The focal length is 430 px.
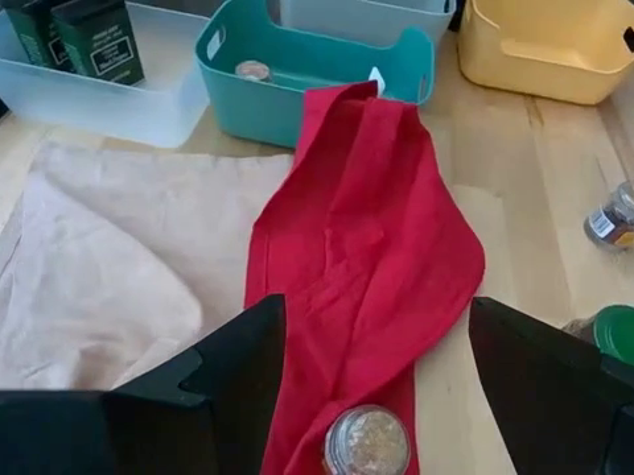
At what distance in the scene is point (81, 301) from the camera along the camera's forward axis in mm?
300

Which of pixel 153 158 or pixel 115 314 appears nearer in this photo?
pixel 115 314

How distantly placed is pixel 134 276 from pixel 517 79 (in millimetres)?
459

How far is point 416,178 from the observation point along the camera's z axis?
344 millimetres

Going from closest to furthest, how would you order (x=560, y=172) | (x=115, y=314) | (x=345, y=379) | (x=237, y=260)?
(x=345, y=379)
(x=115, y=314)
(x=237, y=260)
(x=560, y=172)

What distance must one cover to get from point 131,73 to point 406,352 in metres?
0.38

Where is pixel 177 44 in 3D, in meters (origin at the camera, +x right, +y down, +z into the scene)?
(-0.144, -0.200, 0.447)

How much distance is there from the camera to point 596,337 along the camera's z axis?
0.663 ft

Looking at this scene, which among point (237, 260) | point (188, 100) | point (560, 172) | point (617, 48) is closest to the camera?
point (237, 260)

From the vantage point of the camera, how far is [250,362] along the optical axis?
0.246 ft

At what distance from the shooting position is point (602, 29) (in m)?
0.53

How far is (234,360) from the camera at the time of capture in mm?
70

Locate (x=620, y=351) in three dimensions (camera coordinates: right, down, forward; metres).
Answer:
(0.145, 0.055, 0.198)

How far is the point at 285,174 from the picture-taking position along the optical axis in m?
0.38

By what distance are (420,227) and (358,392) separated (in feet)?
0.43

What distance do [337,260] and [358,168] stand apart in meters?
0.08

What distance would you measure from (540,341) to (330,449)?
0.581ft

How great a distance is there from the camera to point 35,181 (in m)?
0.35

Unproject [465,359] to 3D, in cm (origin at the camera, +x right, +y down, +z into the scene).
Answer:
(10.7, 8.8, 30.2)

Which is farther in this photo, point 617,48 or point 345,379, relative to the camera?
point 617,48

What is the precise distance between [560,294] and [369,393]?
19.3cm

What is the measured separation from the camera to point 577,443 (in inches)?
2.51
